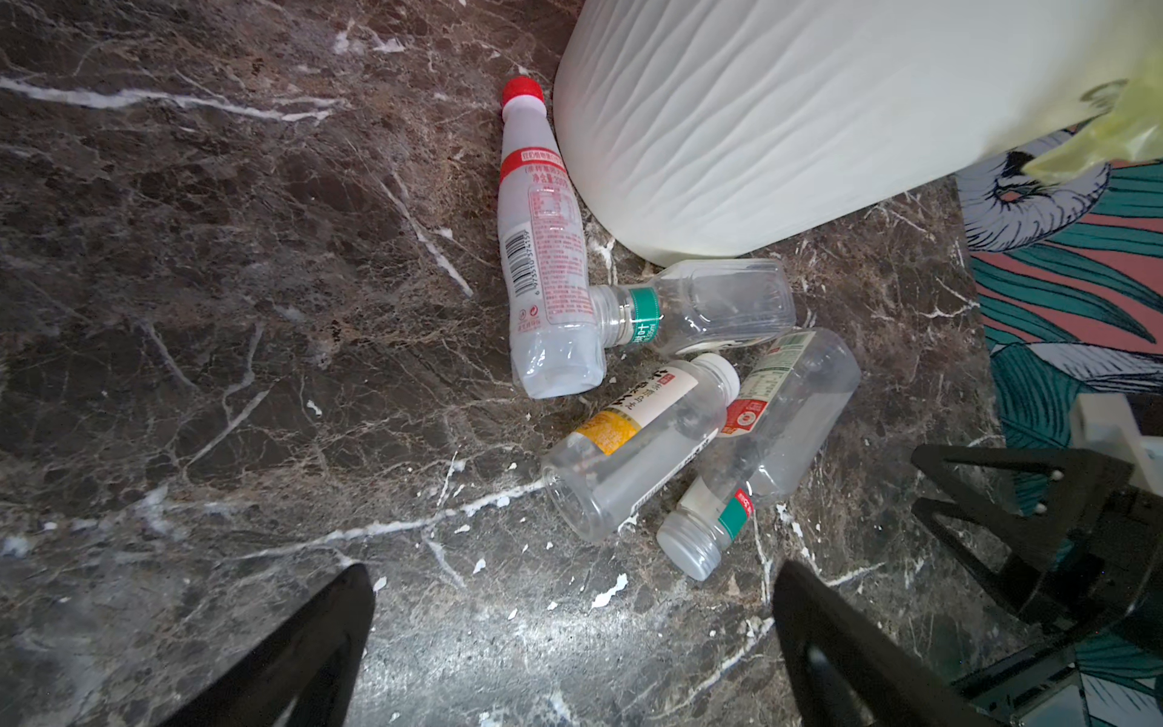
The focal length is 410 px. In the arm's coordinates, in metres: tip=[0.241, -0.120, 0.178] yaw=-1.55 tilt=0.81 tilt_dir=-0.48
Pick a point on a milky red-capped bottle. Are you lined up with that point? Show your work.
Milky red-capped bottle: pixel (543, 252)
Where the gripper would land if it went straight down: (443, 504)
Error right in the picture ≈ 0.038 m
Error up in the picture ≈ 0.132 m
Picture right, in the arm's axes = (cos(yaw), sin(yaw)) = (cos(-1.55), sin(-1.55)) = (0.021, -1.000)
Picture up, in the arm's axes = (-sin(yaw), cos(yaw)) = (1.000, 0.021)
Move = error right × picture right + error up × picture up = 0.038 × (0.021, -1.000) + 0.132 × (1.000, 0.021) = (0.133, -0.035) m
New position = tip + move = (0.241, -0.120) + (0.133, -0.035) = (0.374, -0.155) m
Length of the move = √(0.133² + (-0.035)²) = 0.138 m
Lined up (within 0.02 m)? 0.138 ≥ 0.02, so no
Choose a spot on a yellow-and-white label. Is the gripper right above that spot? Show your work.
Yellow-and-white label: pixel (611, 429)
Where the gripper would land if it went straight down: (443, 504)
Error right in the picture ≈ 0.085 m
Error up in the picture ≈ 0.039 m
Picture right, in the arm's axes = (cos(yaw), sin(yaw)) = (cos(-1.55), sin(-1.55)) = (0.021, -1.000)
Picture up, in the arm's axes = (-sin(yaw), cos(yaw)) = (1.000, 0.021)
Move = error right × picture right + error up × picture up = 0.085 × (0.021, -1.000) + 0.039 × (1.000, 0.021) = (0.041, -0.084) m
New position = tip + move = (0.241, -0.120) + (0.041, -0.084) = (0.282, -0.204) m
Length of the move = √(0.041² + (-0.084)²) = 0.093 m
Lined up (within 0.02 m)? 0.093 ≥ 0.02, so no
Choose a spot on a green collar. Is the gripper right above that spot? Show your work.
Green collar: pixel (645, 314)
Where the gripper would land if it went straight down: (443, 504)
Error right in the picture ≈ 0.116 m
Error up in the picture ≈ 0.112 m
Picture right, in the arm's axes = (cos(yaw), sin(yaw)) = (cos(-1.55), sin(-1.55)) = (0.021, -1.000)
Picture up, in the arm's axes = (-sin(yaw), cos(yaw)) = (1.000, 0.021)
Move = error right × picture right + error up × picture up = 0.116 × (0.021, -1.000) + 0.112 × (1.000, 0.021) = (0.114, -0.114) m
New position = tip + move = (0.241, -0.120) + (0.114, -0.114) = (0.355, -0.234) m
Length of the move = √(0.114² + (-0.114)²) = 0.161 m
Lined up (within 0.02 m)? 0.161 ≥ 0.02, so no
